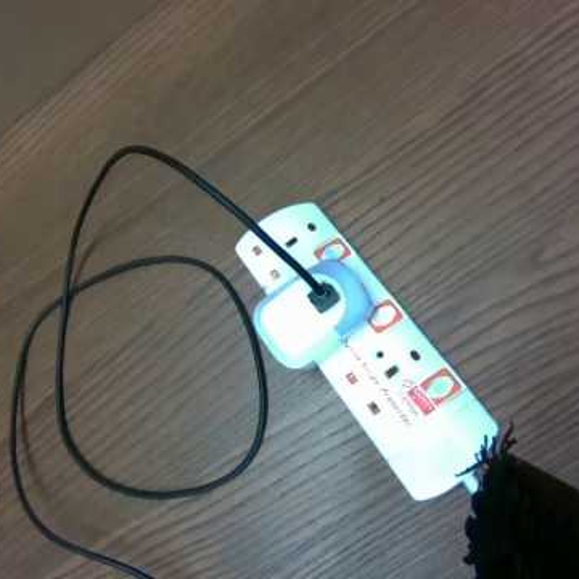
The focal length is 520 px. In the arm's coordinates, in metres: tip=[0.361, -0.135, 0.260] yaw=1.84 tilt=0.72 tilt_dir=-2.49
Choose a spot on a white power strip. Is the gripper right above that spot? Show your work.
White power strip: at (425, 420)
Going straight down, the gripper lands at: (356, 428)
Error right in the image ~ 0.042 m
Error up in the image ~ 0.006 m
Image right, in the arm's axes = (cos(yaw), sin(yaw)) = (cos(1.84), sin(1.84)) = (-0.266, 0.964)
Image up, in the arm's axes = (-sin(yaw), cos(yaw)) = (-0.964, -0.266)
Move = error right * image right + error up * image up = 0.042 * (-0.266, 0.964) + 0.006 * (-0.964, -0.266) = (-0.017, 0.039) m
Target = tip + move = (0.361, -0.135) + (-0.017, 0.039) = (0.344, -0.096) m
Distance to move = sqrt((-0.017)**2 + 0.039**2) = 0.043 m
Lined up (within 0.02 m)? 0.043 >= 0.02, so no
